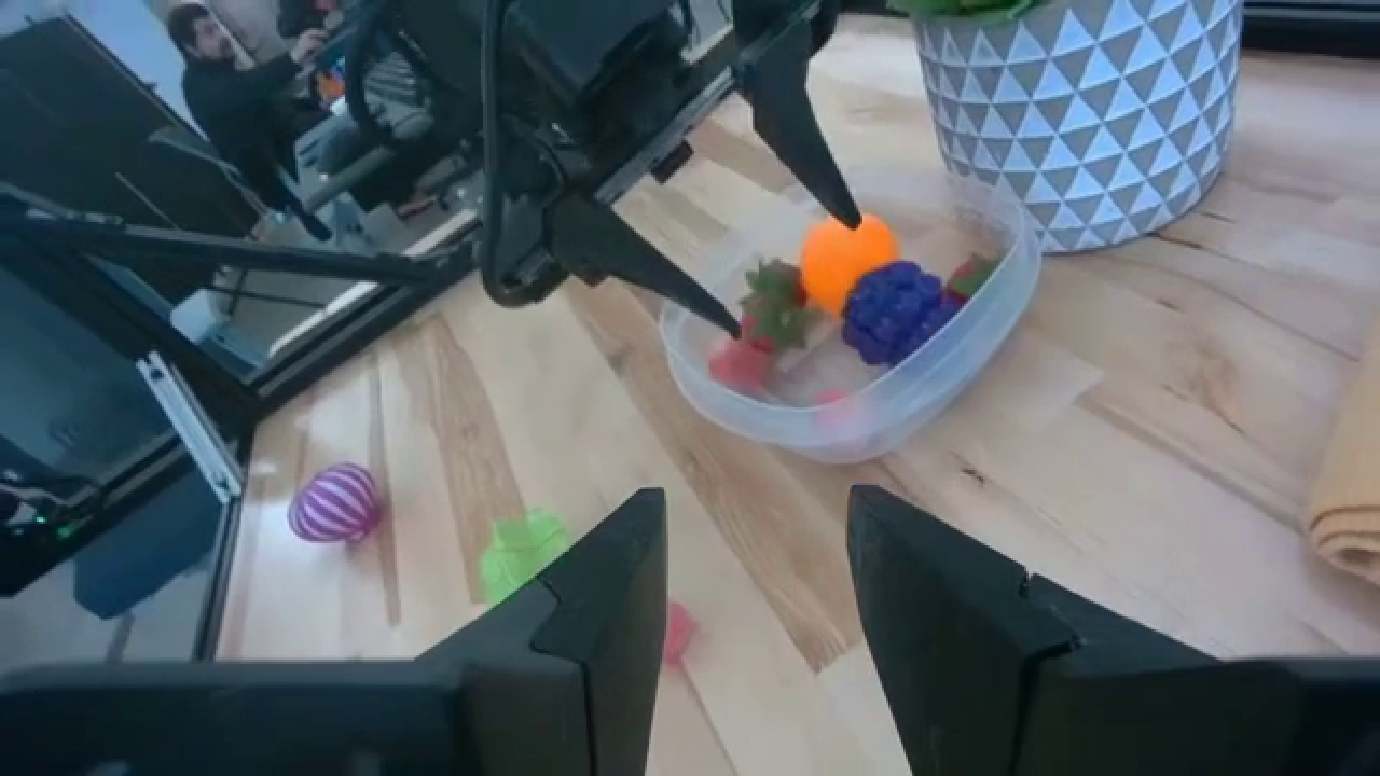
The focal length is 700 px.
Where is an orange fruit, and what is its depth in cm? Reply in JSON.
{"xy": [846, 251], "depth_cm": 36.3}
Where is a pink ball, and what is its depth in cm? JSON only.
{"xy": [337, 514], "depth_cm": 44.7}
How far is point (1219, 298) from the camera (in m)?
0.298
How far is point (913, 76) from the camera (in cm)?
55.6
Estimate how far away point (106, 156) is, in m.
3.369
